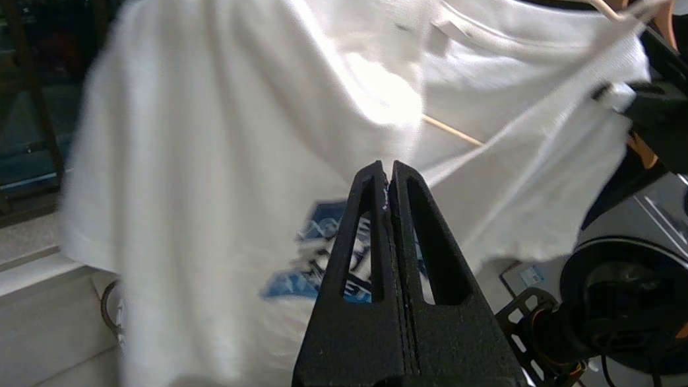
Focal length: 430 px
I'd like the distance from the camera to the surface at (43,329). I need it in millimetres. The surface at (43,329) appears at a camera distance of 1247 mm.
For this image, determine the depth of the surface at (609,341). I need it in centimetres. The camera is separated from the surface at (609,341) by 58.4 cm.
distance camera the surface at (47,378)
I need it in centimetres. Measured from the camera, the surface at (47,378) is 118.2 cm away.
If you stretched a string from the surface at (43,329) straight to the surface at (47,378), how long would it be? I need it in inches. The actual distance between the surface at (43,329) and the surface at (47,378) is close to 5.7 in.
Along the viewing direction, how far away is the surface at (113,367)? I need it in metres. The distance from the camera to the surface at (113,367) is 1.235 m.
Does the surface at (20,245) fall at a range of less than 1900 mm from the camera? Yes.
